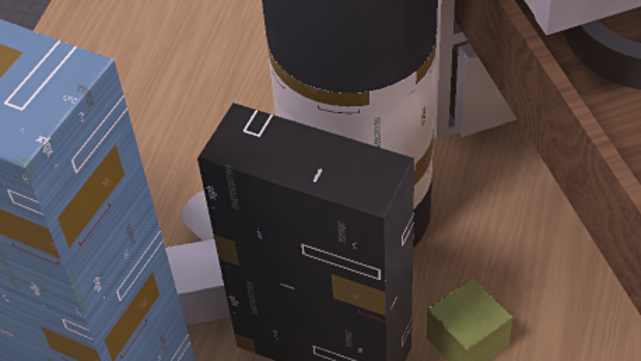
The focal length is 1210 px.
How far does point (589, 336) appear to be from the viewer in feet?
2.249

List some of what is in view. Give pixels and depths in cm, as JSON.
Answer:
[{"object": "block", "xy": [468, 328], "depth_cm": 65.6}]

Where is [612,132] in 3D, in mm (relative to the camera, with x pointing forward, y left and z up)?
(655, -159, 26)

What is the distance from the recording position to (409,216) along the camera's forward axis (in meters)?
0.580

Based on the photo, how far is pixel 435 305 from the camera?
666 mm

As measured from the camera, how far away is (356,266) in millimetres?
574

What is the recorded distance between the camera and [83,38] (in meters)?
0.855

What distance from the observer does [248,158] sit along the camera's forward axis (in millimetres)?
558

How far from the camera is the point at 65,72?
0.452 metres

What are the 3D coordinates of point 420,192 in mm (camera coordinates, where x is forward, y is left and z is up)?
(694, -57, -7)

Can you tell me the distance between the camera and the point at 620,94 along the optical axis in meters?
0.672
